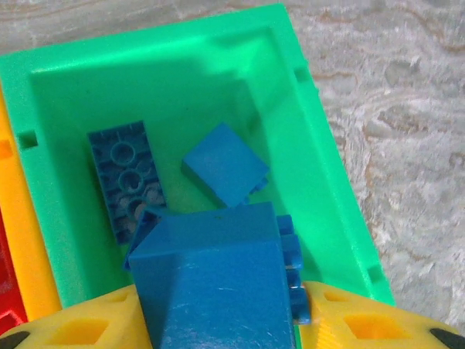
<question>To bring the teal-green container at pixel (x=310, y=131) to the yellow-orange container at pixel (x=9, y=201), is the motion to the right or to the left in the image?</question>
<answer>left</answer>
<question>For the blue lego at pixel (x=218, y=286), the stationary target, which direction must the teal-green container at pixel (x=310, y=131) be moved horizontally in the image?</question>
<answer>left</answer>
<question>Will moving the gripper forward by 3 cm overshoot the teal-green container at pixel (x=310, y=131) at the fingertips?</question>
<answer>no</answer>
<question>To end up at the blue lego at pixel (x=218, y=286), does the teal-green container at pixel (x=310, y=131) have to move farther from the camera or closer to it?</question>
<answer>closer</answer>
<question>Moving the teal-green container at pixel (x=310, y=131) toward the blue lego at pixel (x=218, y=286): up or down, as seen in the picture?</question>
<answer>down</answer>
